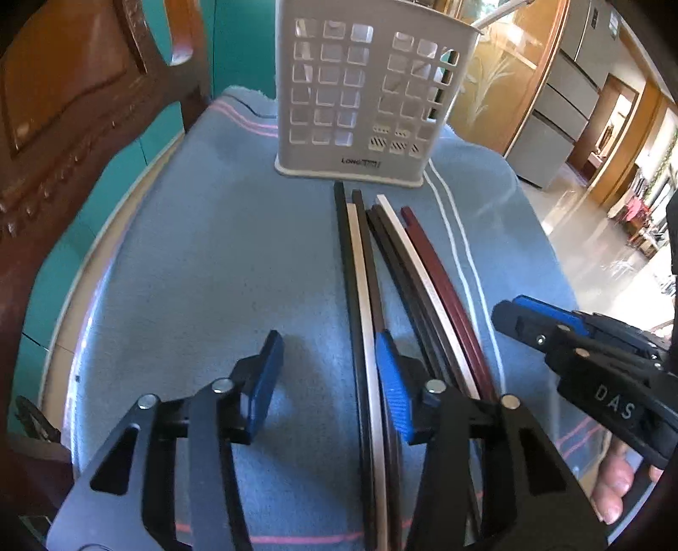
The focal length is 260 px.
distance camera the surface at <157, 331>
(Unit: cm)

11.2 cm

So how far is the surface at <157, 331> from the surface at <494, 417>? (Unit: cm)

15.2 cm

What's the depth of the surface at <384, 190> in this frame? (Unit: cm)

21.1 cm

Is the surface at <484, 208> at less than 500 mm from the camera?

yes

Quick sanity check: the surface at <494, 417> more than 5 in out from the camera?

no

